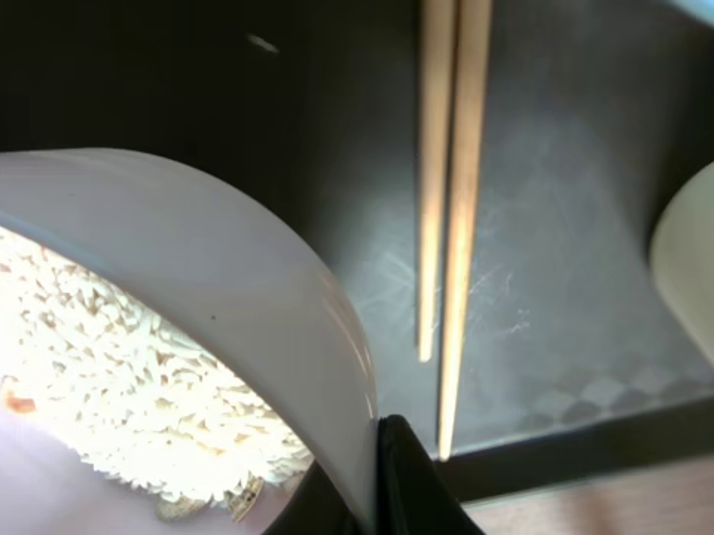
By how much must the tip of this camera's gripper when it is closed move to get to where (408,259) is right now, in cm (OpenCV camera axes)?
(1.5, -3.7, 5.6)

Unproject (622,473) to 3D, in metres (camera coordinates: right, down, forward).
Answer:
(0.103, 0.080, 0.183)

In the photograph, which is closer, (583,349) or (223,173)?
(223,173)

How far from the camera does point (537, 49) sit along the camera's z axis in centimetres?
12.5

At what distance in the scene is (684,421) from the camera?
0.175 m

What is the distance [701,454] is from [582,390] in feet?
0.179

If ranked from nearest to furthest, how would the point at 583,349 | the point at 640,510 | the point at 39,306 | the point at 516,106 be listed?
the point at 39,306 → the point at 516,106 → the point at 583,349 → the point at 640,510

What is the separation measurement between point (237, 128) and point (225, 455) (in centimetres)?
8.8

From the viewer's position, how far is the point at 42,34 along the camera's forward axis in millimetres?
126

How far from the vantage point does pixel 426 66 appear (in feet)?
0.412

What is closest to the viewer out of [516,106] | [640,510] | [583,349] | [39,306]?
[39,306]

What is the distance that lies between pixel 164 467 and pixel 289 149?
9.2 cm

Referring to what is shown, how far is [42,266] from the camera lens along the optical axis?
10.6 centimetres

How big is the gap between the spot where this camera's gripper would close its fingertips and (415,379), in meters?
0.080

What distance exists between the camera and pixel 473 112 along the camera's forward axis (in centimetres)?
13.0

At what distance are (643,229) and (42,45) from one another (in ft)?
0.583

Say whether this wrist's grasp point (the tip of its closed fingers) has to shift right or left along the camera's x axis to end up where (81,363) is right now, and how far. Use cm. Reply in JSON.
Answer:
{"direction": "left", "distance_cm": 6.5}

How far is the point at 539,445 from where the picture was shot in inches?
7.22

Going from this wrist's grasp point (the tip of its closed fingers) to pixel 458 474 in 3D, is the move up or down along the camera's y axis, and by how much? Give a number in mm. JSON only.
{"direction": "down", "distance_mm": 48}

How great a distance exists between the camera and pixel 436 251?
15.0 cm

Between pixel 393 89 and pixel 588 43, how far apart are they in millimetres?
52

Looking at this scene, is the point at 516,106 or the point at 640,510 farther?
the point at 640,510

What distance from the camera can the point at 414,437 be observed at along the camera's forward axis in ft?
0.261

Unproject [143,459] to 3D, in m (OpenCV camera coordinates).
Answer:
(-0.055, 0.050, 0.125)

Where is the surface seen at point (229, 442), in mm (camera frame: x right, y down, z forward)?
(-33, 45, 124)

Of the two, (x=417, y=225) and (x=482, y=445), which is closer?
(x=417, y=225)

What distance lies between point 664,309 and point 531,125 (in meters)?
0.079
